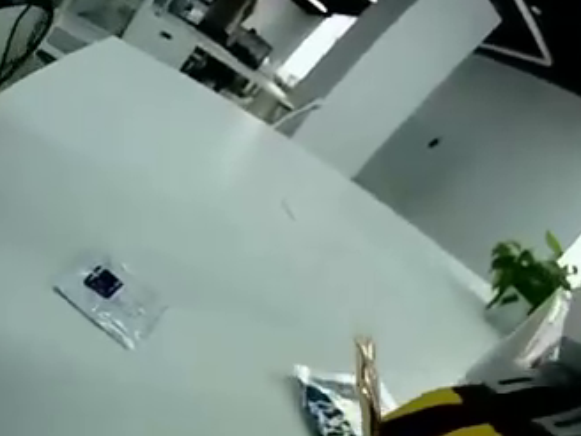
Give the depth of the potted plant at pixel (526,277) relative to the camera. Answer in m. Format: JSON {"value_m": 0.972}
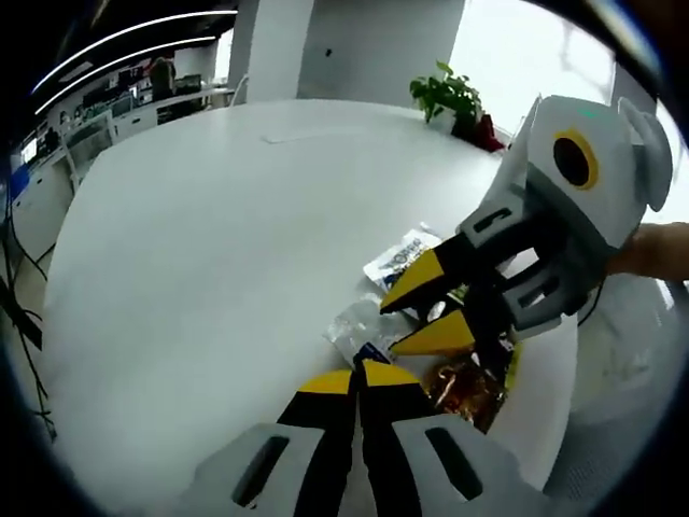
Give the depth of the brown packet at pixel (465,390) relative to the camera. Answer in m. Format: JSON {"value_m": 0.122}
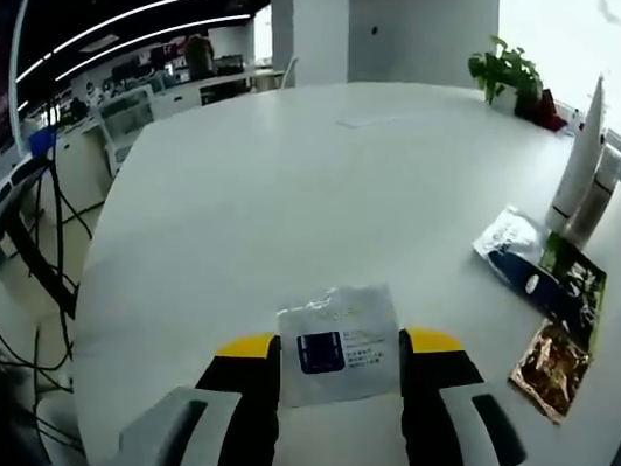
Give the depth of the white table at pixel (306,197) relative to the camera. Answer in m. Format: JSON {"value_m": 0.251}
